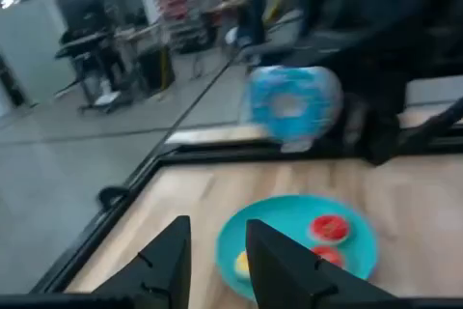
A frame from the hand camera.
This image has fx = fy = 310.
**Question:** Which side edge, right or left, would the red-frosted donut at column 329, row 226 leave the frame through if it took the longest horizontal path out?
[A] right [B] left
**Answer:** [B] left

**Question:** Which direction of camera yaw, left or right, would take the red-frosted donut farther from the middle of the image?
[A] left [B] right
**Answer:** [A] left

